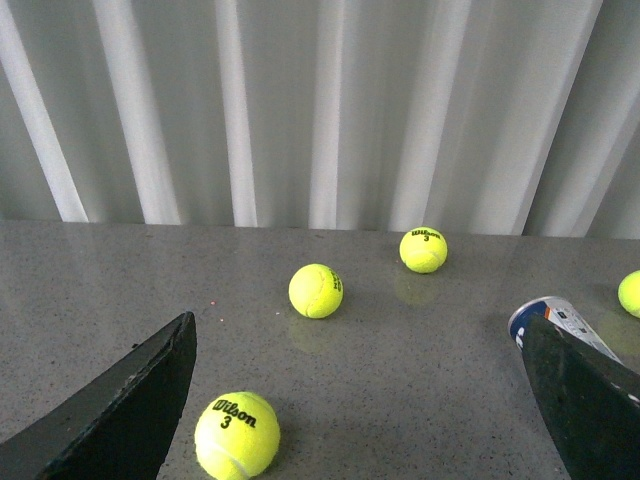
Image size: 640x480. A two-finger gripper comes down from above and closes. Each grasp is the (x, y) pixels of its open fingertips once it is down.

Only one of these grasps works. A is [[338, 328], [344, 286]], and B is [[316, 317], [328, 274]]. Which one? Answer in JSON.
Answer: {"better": "B", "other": "slips"}

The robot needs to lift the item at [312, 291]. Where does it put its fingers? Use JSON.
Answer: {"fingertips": [[283, 286], [349, 291]]}

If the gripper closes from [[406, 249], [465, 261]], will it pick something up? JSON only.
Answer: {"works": false, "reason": "finger_hits_object"}

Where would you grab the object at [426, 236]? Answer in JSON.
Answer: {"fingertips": [[397, 242], [451, 257]]}

